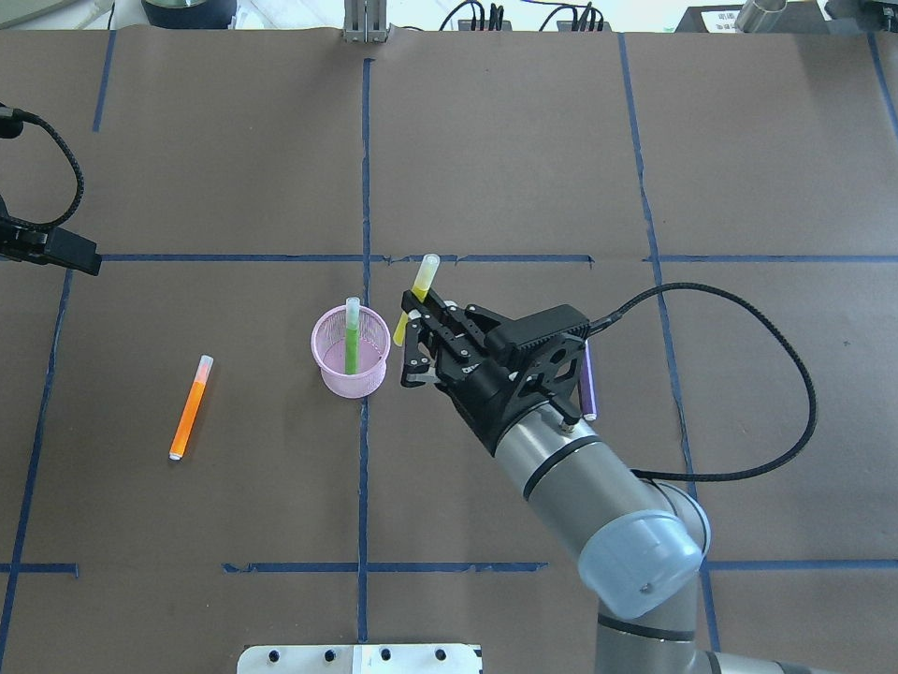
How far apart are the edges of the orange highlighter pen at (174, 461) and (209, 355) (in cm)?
13.7
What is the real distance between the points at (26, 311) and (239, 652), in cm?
51.2
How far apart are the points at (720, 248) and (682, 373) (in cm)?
19.4
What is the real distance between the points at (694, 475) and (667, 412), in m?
0.08
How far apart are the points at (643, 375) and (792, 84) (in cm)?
56.1
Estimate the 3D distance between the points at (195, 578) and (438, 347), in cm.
41.0
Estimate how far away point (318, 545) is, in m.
0.76
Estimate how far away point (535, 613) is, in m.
0.74
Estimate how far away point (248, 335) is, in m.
0.86
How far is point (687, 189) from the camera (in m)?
0.94
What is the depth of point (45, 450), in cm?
79.7
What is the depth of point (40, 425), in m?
0.82
